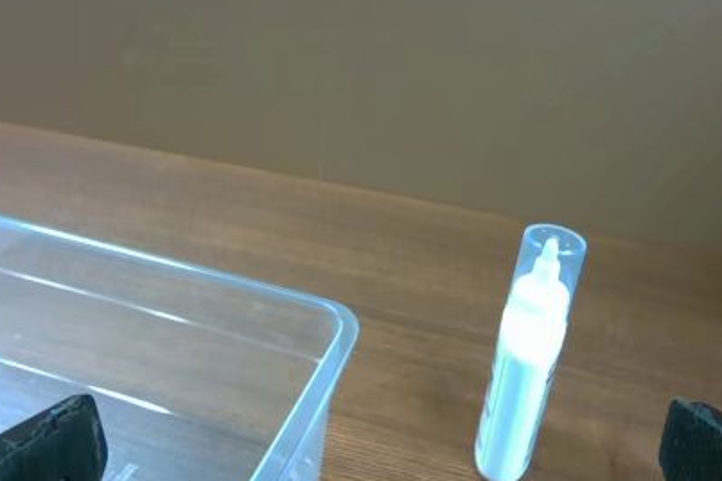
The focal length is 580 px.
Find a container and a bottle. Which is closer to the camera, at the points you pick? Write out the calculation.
Container: pixel (27, 314), depth ≈ 38.9 cm
Bottle: pixel (550, 262), depth ≈ 27.0 cm
Depths: 27.0 < 38.9
Closer: bottle
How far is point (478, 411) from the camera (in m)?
0.356
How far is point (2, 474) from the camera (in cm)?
6.9
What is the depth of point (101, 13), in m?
0.626
